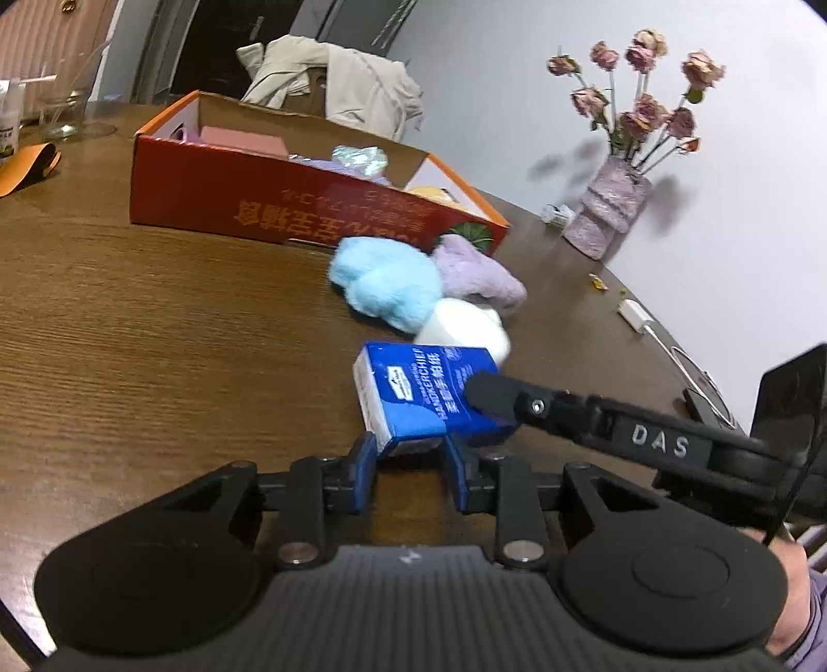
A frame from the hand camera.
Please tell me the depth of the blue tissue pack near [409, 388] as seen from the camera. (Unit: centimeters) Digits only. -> 17.2
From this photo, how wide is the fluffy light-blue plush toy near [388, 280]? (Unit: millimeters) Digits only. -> 78
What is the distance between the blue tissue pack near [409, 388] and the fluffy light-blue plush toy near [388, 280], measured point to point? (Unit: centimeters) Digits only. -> 10.5
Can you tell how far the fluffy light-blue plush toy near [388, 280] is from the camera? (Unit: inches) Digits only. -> 10.0
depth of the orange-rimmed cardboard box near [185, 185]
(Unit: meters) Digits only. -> 0.223
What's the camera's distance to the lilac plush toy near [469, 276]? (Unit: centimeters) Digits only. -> 28.7
